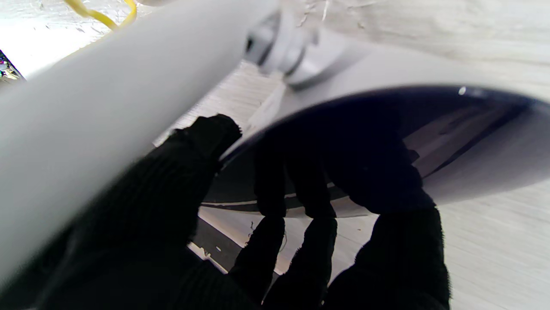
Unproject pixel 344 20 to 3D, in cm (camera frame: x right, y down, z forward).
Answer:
(3.4, -6.7, 11.4)

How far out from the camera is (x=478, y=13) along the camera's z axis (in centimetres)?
8.8

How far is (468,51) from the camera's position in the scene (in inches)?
3.78

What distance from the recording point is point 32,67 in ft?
1.401

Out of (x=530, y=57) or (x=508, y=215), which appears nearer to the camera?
(x=530, y=57)

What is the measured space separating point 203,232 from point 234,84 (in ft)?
1.313

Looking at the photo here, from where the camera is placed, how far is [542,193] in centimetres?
11.3

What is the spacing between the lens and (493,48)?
9.1 centimetres

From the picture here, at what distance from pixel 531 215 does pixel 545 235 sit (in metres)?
0.017

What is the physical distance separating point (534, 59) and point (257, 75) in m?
0.137

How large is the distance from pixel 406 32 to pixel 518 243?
0.462 feet

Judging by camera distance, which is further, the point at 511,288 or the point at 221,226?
the point at 221,226

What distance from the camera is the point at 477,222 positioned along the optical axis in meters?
0.142

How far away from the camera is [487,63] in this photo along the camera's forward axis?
3.74 inches

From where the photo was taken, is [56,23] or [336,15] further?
[56,23]

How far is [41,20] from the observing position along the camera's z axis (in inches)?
11.65

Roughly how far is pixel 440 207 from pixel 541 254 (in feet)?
0.189

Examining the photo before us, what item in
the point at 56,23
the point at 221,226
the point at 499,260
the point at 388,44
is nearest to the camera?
the point at 388,44

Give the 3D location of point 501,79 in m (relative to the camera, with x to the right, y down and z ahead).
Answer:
(0.095, -0.032, 0.096)

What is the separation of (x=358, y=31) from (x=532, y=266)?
0.581 feet

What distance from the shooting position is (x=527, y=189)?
0.115 m

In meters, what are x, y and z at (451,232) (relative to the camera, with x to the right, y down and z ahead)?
(0.120, 0.051, 0.157)

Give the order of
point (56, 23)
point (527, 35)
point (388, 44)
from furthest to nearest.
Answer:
point (56, 23), point (388, 44), point (527, 35)
